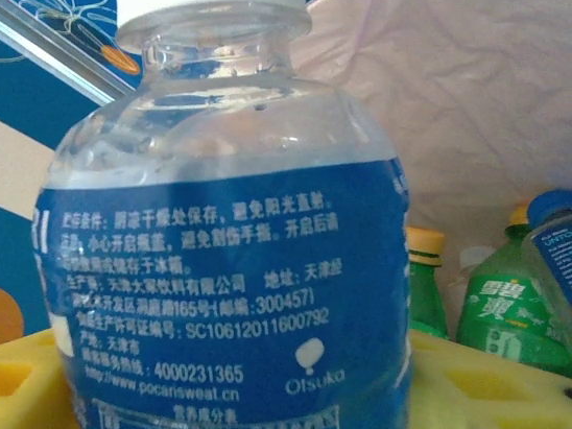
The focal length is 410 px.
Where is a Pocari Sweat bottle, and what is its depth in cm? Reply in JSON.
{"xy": [218, 232], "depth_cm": 5.1}
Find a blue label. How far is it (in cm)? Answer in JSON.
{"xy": [232, 310], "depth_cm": 5.0}
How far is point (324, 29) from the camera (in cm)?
20.2
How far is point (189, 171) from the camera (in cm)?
5.4
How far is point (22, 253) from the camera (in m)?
0.60
